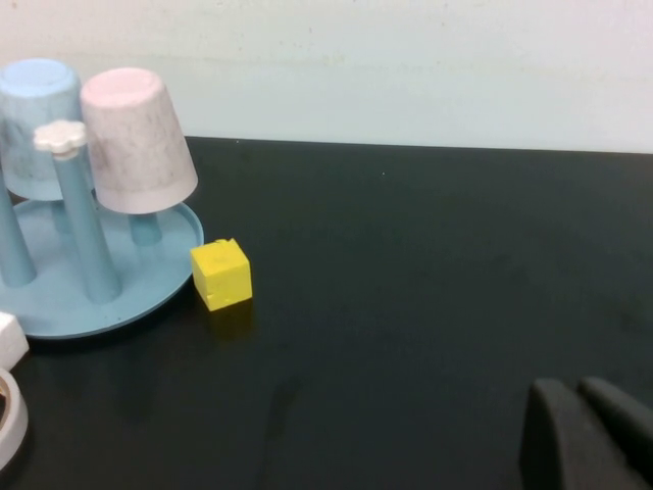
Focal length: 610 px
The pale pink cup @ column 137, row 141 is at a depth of 37 cm.
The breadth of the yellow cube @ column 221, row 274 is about 4 cm.
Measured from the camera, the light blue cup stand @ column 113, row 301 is 39 cm away.
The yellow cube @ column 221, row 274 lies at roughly 38 cm from the camera.
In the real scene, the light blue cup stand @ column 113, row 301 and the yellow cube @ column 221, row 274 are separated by 7 cm, point to point.
